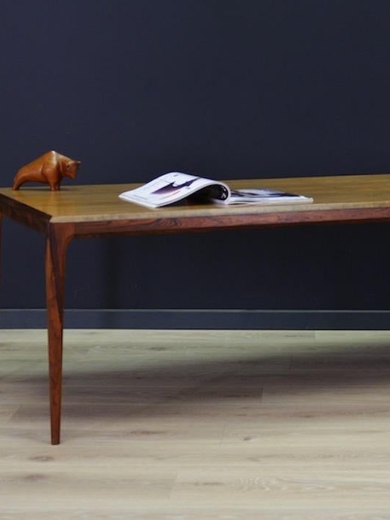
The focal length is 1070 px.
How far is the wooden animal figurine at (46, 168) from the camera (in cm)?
309.4
